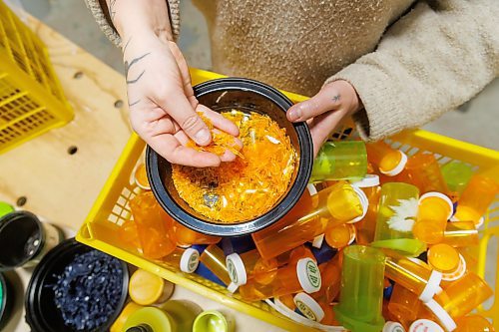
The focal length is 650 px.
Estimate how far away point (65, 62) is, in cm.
101.0
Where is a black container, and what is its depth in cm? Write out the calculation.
Location: (248, 104)
Edges: (184, 223), (281, 94)
Span in the image = √((281 − 184)² + (223 − 94)²) = 161 px
Actual span ≈ 17.5 cm
Depth = focal length × actual span / span in the image = 650 × 17.5 / 161 = 70.7 cm
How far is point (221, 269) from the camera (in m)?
0.802
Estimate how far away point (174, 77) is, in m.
0.671
